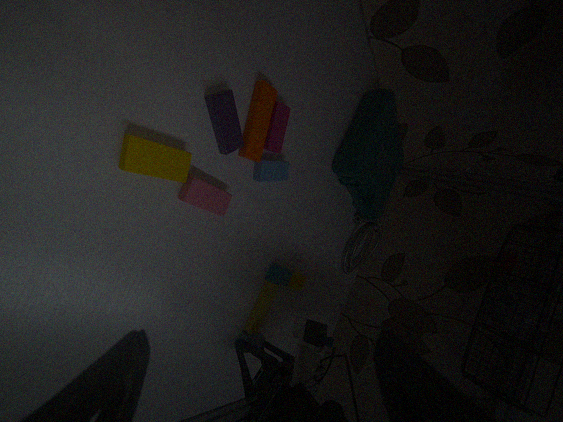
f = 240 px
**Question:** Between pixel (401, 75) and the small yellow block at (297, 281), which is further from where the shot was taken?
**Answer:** Pixel (401, 75)

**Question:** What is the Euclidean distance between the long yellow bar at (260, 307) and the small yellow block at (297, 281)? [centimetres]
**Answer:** About 10.1 centimetres

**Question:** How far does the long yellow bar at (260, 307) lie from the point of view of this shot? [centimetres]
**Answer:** About 40.6 centimetres

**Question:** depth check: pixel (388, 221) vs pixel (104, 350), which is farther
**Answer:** Pixel (388, 221)

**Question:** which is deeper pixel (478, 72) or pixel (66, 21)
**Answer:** Pixel (478, 72)

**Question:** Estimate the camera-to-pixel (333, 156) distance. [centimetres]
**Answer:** About 48.0 centimetres

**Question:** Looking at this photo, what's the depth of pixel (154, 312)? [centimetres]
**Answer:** About 26.5 centimetres

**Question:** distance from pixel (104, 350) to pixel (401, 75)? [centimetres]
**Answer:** About 69.4 centimetres

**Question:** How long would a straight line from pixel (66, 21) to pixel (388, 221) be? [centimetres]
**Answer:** About 91.1 centimetres

